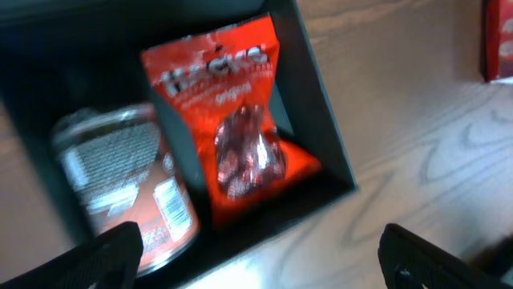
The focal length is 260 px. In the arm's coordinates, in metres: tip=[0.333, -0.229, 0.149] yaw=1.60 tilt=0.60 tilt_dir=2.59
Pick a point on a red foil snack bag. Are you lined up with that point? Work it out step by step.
Red foil snack bag: pixel (211, 71)
Where the gripper would land if lowered vertically: (197, 185)
Offset right in the image ≈ 0.003 m
Offset up in the image ≈ 0.094 m
Image right, in the arm's axes = (cos(yaw), sin(yaw)) = (cos(1.60), sin(1.60)) = (-0.029, 1.000)
Image up, in the arm's axes = (-sin(yaw), cos(yaw)) = (-1.000, -0.029)
Move = offset right × image right + offset up × image up = 0.003 × (-0.029, 1.000) + 0.094 × (-1.000, -0.029) = (-0.094, 0.000) m
New position = tip + move = (0.333, -0.229) + (-0.094, 0.000) = (0.239, -0.229) m
Distance to move = √((-0.094)² + 0.000²) = 0.094 m
Lined up (within 0.02 m)? 0.094 ≥ 0.02, so no
